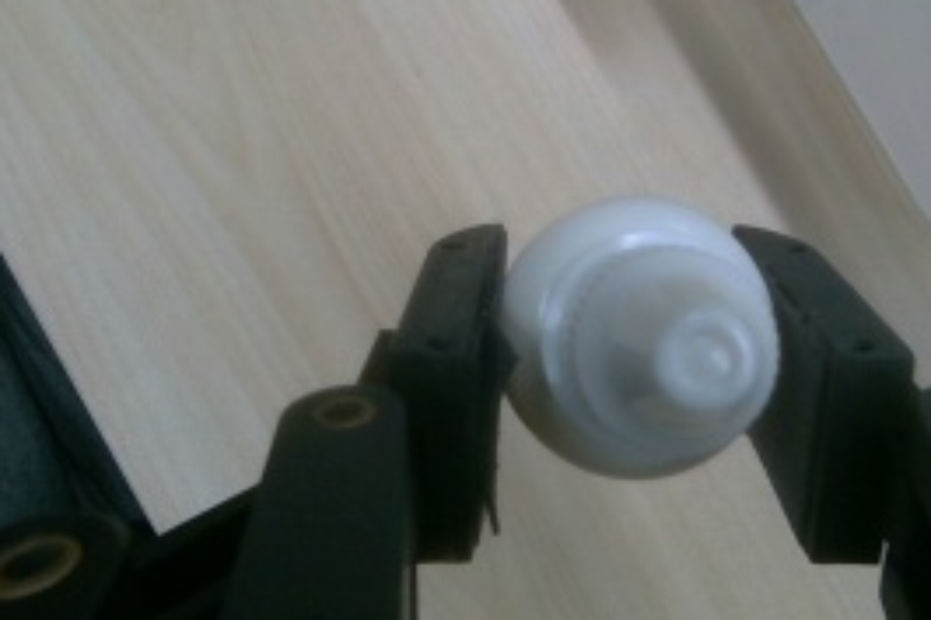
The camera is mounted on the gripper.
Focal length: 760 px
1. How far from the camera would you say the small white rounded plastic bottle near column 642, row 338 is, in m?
about 0.07 m
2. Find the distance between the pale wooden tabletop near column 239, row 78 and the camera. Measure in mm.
about 196 mm
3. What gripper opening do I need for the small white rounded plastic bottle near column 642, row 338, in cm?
about 3 cm
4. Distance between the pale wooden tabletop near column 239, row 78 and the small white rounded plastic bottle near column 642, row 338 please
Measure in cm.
about 16 cm
